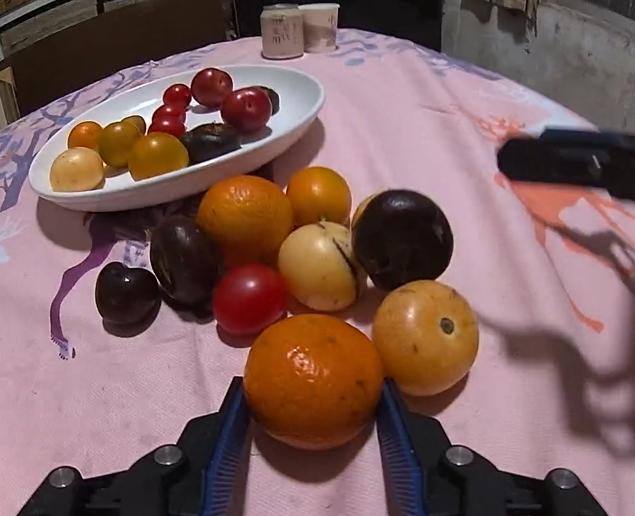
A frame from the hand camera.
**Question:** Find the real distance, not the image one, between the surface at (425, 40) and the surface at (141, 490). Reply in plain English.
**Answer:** The direct distance between the surface at (425, 40) and the surface at (141, 490) works out to 1931 mm.

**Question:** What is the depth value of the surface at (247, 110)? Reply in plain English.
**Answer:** The camera is separated from the surface at (247, 110) by 252 mm.

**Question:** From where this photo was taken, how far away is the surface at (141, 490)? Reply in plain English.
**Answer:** In this image, the depth of the surface at (141, 490) is roughly 57 mm.

